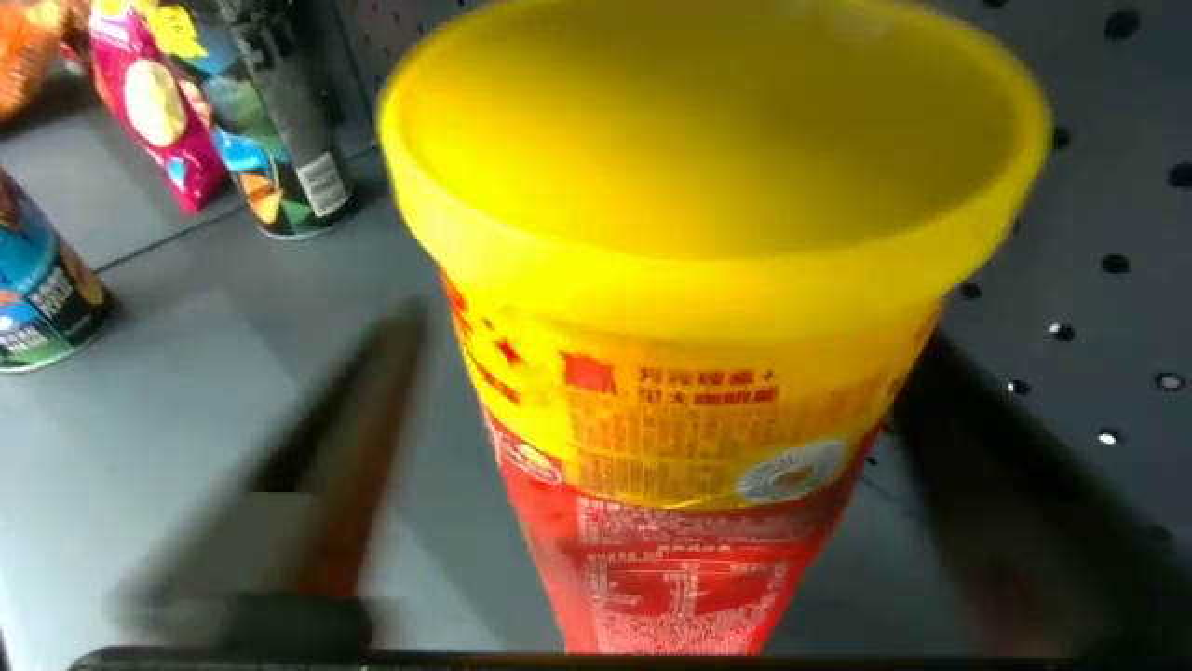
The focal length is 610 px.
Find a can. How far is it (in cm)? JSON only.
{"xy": [237, 53], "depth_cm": 30.2}
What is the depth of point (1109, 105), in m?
0.145
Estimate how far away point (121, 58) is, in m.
0.397
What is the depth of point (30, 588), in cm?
23.9
